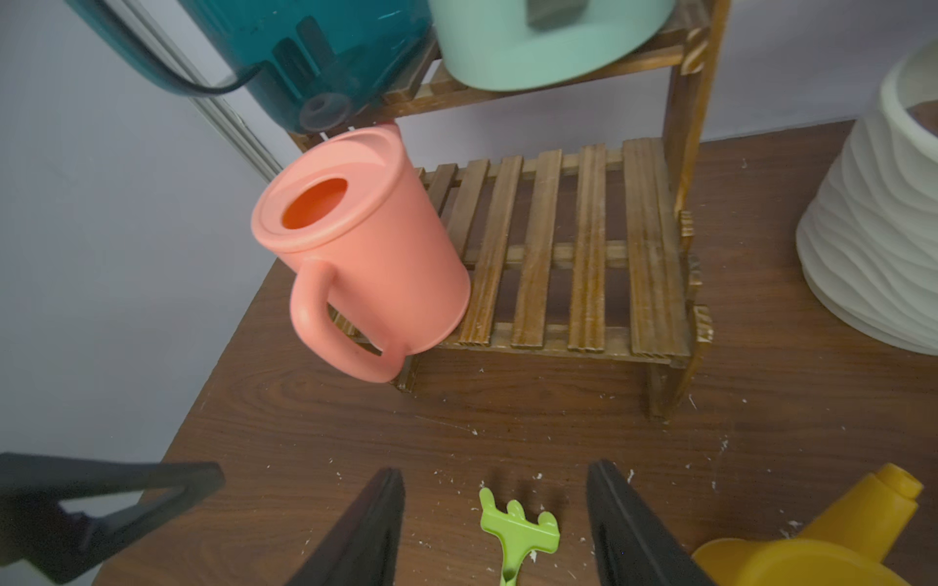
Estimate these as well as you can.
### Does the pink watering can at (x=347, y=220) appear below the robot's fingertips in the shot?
no

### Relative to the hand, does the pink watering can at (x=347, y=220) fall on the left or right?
left

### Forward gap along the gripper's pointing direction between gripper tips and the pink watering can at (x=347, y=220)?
9.9 centimeters

